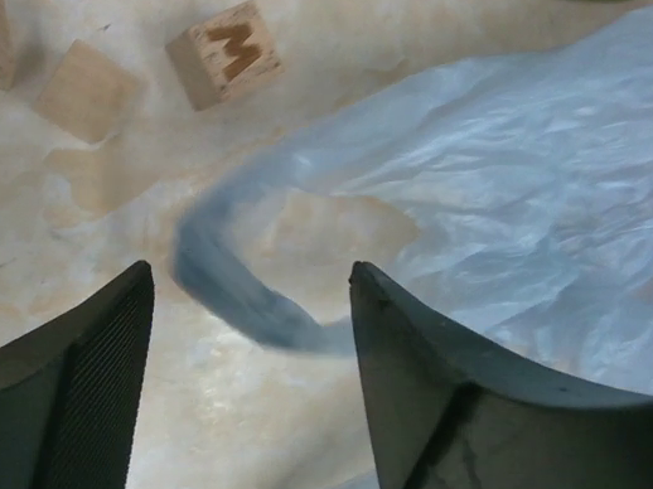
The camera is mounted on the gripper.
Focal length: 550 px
Q1. Would it be wrong to say the part of the trash bag near (527, 149) is in the right half of the picture?
A1. No.

Q2. Suppose a camera move to centre the trash bag near (527, 149) is too large. Which side of centre will the trash bag near (527, 149) end up on, left or right?
A2. Left.

